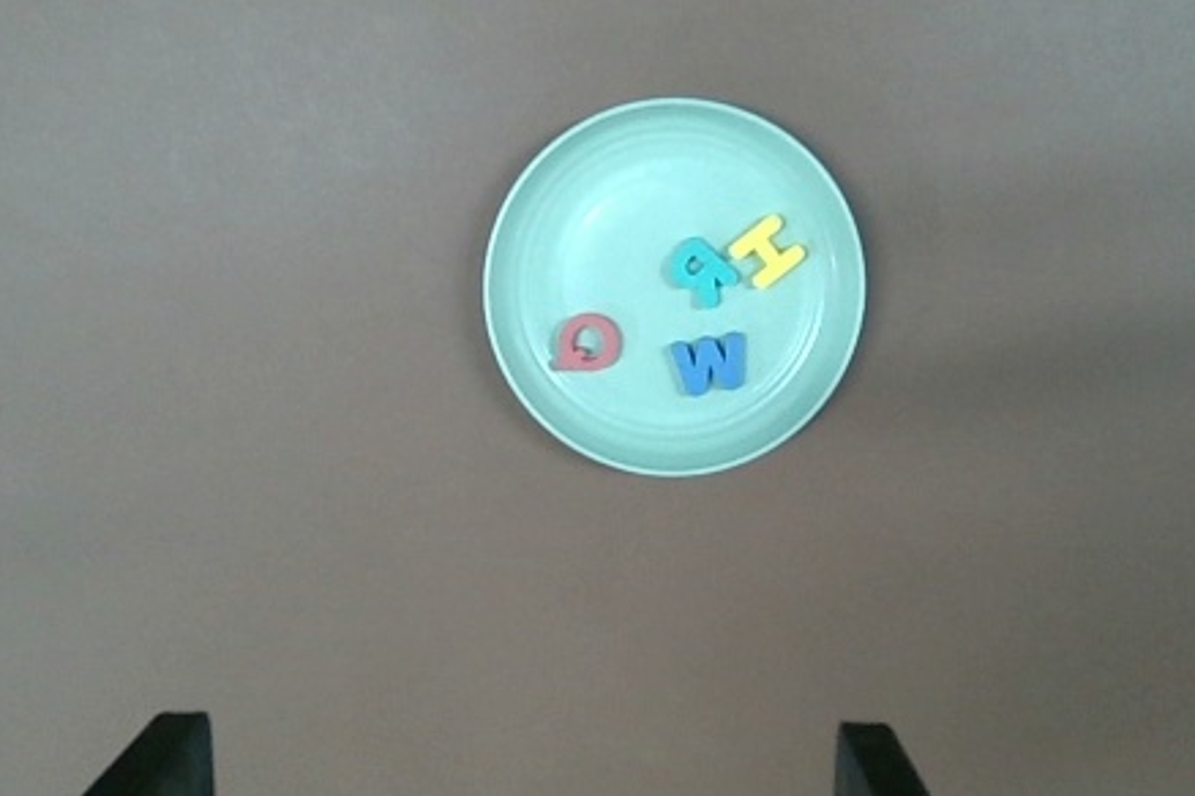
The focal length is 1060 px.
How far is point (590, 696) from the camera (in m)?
0.63
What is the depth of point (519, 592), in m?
0.62
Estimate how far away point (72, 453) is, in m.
0.61
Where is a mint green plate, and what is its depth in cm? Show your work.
Pixel: (647, 175)
Endpoints: (484, 287), (863, 287)
Size in pixels = 863 - 484 = 379 px
Actual size ≈ 19.8 cm
Distance from the camera = focal length * actual size / size in pixels = 1060 * 19.8 / 379 = 55.4 cm
